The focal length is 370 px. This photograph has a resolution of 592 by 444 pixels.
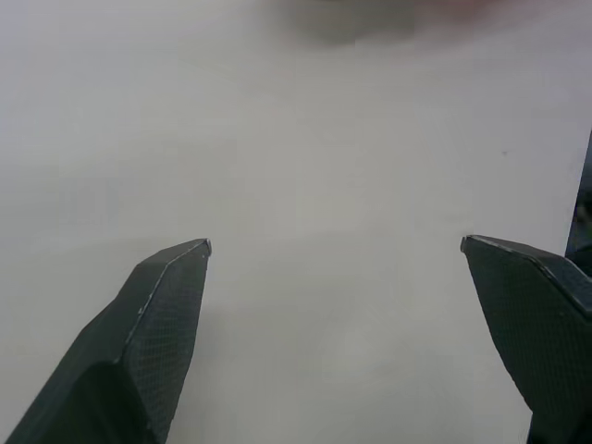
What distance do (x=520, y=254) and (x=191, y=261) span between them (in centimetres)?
7.3

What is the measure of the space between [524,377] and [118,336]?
0.076 metres

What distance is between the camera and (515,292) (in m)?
0.078

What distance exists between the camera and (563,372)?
63 mm

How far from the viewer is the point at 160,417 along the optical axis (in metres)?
0.063

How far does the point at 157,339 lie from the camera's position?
0.065 metres

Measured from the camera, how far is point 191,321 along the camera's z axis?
0.083 m

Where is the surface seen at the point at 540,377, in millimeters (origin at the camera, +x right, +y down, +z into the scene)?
(47, 29, 68)

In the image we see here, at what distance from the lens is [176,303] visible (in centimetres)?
7.4

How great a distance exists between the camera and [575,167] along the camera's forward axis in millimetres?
178

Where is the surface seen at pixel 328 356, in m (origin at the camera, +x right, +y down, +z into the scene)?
(0.009, 0.038, 0.104)

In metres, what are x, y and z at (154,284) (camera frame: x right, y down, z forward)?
(-0.026, 0.011, 0.067)

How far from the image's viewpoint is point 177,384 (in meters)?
0.071

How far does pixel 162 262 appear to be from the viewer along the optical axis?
73 millimetres
